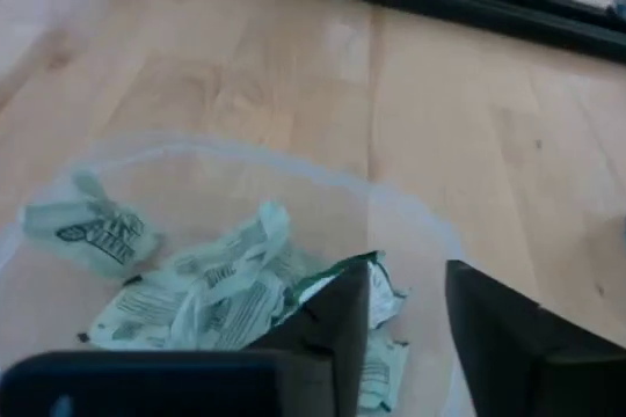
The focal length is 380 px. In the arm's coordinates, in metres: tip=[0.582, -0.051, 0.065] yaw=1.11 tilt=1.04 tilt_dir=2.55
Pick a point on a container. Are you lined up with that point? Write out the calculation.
Container: pixel (196, 180)
Going straight down, the gripper lands at: (360, 348)
Offset right in the image: about -0.087 m
Offset up in the image: about 0.076 m
Image right, in the arm's axes = (cos(yaw), sin(yaw)) = (cos(1.11), sin(1.11)) = (0.445, 0.896)
Image up, in the arm's axes = (-sin(yaw), cos(yaw)) = (-0.896, 0.445)
Move = offset right * image right + offset up * image up = -0.087 * (0.445, 0.896) + 0.076 * (-0.896, 0.445) = (-0.107, -0.044) m
Target = tip + move = (0.582, -0.051) + (-0.107, -0.044) = (0.475, -0.095) m
Distance to move = sqrt((-0.107)^2 + (-0.044)^2) = 0.116 m
Lined up (within 0.02 m)? 0.116 >= 0.02, so no
